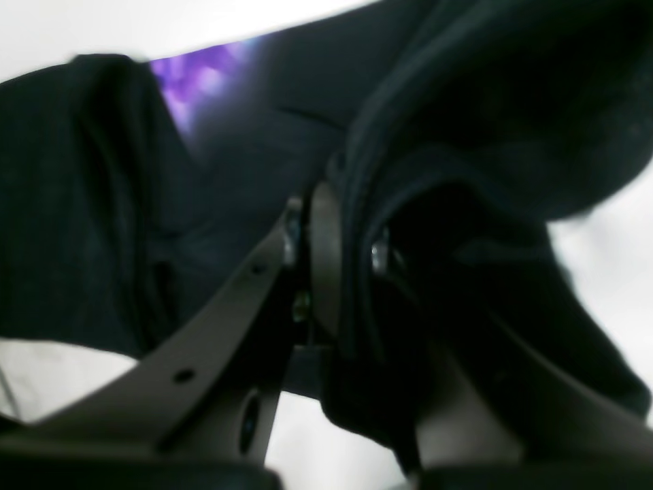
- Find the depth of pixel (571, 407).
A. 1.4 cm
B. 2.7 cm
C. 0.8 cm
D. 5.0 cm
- D. 5.0 cm
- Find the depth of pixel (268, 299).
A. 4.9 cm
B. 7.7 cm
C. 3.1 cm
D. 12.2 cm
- B. 7.7 cm
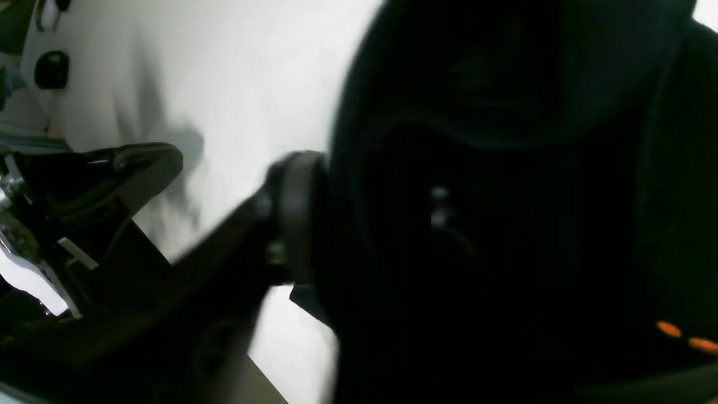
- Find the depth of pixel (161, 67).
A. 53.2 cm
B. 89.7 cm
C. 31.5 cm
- C. 31.5 cm
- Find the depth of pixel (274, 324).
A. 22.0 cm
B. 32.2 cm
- A. 22.0 cm
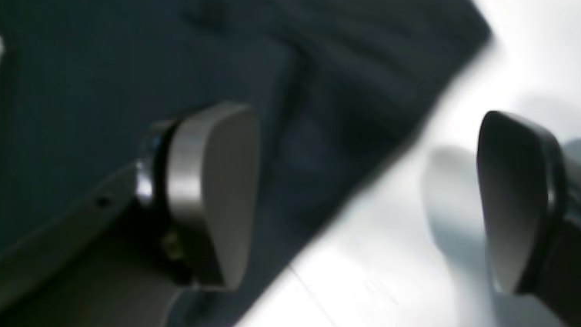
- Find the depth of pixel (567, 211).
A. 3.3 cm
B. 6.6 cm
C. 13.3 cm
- B. 6.6 cm
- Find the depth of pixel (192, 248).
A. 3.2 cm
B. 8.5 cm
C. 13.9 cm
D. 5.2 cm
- B. 8.5 cm
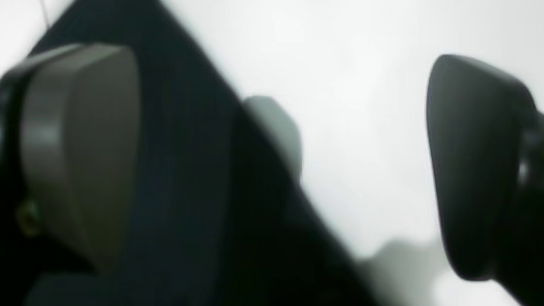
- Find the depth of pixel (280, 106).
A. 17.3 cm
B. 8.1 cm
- A. 17.3 cm
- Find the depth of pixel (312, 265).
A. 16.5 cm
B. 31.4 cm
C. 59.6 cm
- A. 16.5 cm
